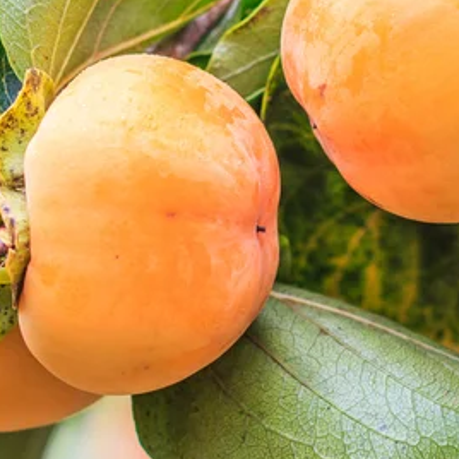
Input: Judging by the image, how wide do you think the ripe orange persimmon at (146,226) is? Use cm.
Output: 7 centimetres
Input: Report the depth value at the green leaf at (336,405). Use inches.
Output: 16 inches
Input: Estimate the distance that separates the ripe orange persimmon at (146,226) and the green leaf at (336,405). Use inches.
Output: 3 inches
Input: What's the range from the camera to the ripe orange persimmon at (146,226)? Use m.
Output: 0.36 metres
